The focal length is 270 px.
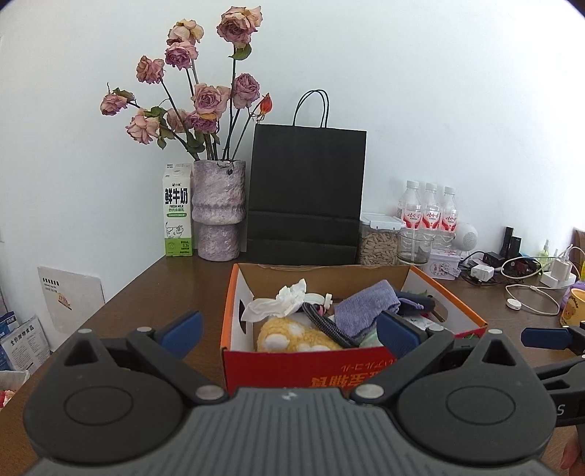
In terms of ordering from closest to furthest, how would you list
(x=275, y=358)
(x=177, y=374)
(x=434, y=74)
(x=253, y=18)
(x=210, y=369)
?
(x=177, y=374) → (x=275, y=358) → (x=210, y=369) → (x=253, y=18) → (x=434, y=74)

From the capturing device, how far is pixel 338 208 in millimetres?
598

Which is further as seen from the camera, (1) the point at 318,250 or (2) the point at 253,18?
(1) the point at 318,250

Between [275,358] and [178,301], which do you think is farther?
[178,301]

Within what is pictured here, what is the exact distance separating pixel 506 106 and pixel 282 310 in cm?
93.1

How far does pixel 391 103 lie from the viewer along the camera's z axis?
0.626 metres

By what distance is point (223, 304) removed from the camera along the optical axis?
45.6 centimetres

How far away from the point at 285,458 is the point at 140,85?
89.1cm

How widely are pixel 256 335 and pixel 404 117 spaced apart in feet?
2.124

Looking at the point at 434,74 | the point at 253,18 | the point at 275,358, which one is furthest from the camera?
the point at 434,74

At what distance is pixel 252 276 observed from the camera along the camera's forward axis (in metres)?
0.455

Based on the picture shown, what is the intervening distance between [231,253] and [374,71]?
615mm

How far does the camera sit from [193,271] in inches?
22.62

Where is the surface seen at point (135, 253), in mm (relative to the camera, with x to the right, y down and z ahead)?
(-492, 27, 767)

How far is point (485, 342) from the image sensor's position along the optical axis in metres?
0.071

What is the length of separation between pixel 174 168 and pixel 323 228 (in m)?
0.392

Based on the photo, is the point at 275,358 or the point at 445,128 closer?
the point at 275,358

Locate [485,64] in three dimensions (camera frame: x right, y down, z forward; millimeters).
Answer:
(624, -576, 559)

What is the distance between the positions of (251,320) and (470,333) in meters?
0.280

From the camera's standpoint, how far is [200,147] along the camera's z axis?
22.27 inches

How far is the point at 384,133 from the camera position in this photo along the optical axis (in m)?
0.651

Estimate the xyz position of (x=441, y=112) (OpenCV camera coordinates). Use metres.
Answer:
(0.429, -0.374, 0.623)

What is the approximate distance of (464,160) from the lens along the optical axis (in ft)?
2.157
